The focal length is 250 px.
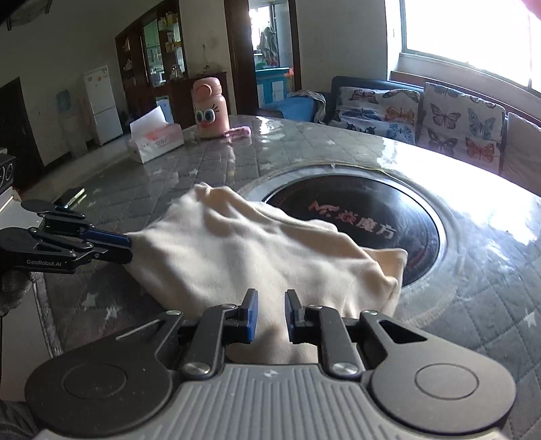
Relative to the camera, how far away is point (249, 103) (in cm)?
262.5

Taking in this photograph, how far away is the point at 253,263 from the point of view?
0.212 m

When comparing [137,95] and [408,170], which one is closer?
[408,170]

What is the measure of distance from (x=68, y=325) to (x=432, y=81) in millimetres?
2411

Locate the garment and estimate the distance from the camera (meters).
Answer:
[257,257], 0.219 meters

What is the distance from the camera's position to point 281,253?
0.229 meters

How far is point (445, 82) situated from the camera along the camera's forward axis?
4.926 ft

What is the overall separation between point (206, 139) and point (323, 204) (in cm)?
39.3

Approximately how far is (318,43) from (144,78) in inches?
132.45

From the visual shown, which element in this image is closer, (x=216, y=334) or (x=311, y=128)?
(x=216, y=334)

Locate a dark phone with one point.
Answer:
(69,196)

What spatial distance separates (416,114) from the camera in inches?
52.49

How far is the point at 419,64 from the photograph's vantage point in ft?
5.364

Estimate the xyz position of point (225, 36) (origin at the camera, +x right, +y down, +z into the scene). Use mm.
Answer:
(-489, -2138, 2063)

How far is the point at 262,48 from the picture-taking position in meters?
3.197

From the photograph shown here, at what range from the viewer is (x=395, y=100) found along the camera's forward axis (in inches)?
53.93

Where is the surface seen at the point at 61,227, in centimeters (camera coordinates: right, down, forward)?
(-22.4, -0.7, 19.9)

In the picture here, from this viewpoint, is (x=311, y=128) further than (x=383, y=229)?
Yes

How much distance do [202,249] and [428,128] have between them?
1689 mm
